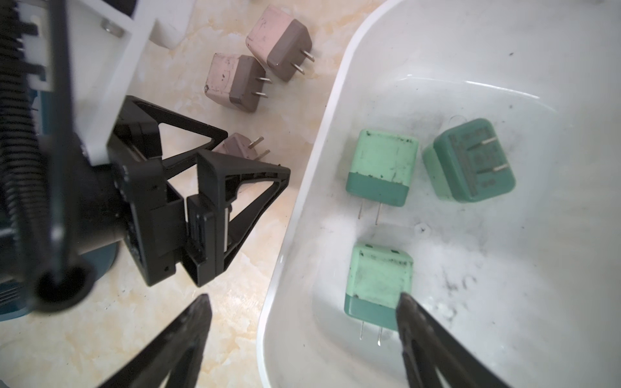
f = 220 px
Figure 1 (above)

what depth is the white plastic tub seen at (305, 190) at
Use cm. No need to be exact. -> 13
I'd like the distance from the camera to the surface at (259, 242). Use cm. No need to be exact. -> 20
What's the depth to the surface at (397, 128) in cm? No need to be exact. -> 18
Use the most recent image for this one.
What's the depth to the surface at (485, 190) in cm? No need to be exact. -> 12
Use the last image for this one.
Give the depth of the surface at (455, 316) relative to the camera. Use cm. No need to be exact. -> 16
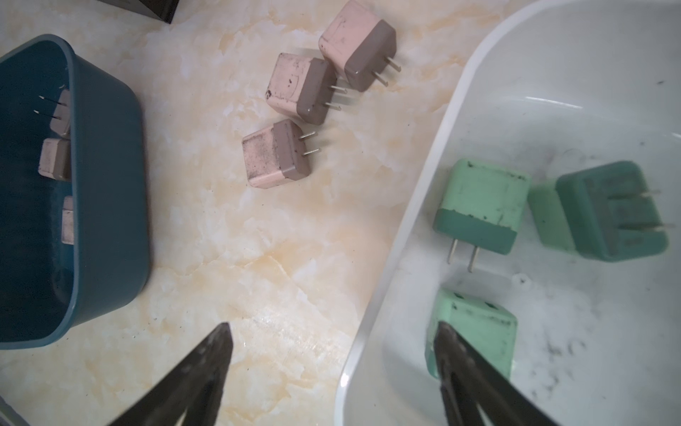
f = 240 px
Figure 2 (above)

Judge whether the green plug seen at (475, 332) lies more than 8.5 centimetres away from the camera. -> Yes
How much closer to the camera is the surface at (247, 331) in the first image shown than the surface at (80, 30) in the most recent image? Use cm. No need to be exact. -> 10
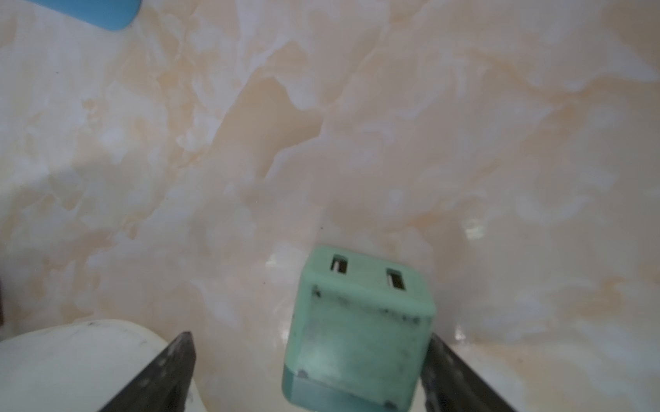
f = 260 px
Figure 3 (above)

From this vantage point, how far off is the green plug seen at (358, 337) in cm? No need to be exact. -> 8
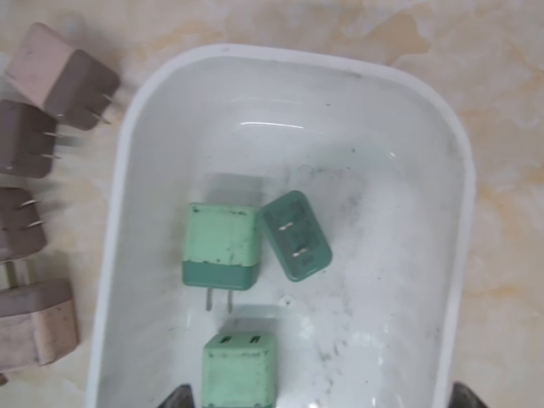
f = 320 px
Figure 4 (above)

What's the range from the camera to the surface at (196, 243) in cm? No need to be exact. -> 19
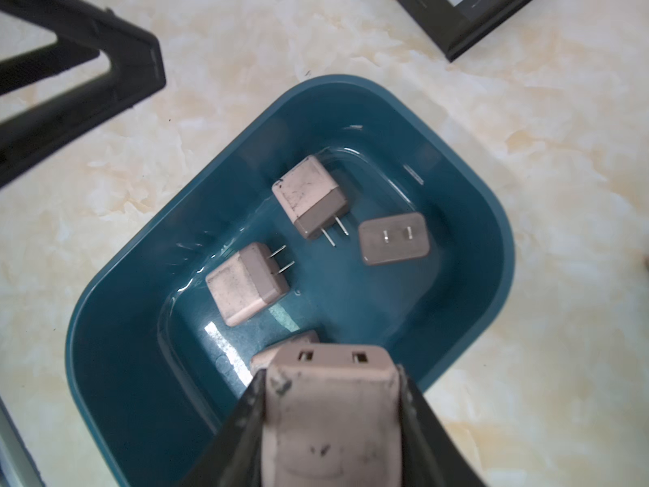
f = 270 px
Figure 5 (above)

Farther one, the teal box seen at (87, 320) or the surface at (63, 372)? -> surface at (63, 372)
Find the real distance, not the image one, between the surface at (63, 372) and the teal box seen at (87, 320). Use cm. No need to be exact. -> 10
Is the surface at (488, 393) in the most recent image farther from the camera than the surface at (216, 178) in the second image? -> No
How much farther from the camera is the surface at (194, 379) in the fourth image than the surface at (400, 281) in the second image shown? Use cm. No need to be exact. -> 4
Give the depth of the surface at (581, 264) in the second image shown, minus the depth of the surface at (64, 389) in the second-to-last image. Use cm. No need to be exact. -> -9
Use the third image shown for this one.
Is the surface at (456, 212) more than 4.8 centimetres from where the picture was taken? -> Yes
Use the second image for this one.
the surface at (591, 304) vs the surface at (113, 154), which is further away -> surface at (113, 154)
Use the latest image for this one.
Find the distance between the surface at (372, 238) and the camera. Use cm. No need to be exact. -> 18
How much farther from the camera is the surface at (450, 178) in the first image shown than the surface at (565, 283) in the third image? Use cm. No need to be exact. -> 4
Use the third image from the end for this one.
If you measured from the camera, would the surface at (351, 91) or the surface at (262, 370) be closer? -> surface at (351, 91)
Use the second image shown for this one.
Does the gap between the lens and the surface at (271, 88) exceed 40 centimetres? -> No
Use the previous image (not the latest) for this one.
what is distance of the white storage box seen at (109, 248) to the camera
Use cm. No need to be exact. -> 17
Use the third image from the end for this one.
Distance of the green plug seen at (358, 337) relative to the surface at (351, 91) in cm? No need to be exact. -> 7
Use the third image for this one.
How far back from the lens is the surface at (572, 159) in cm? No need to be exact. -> 8
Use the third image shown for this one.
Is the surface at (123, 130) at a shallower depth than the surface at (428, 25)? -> No
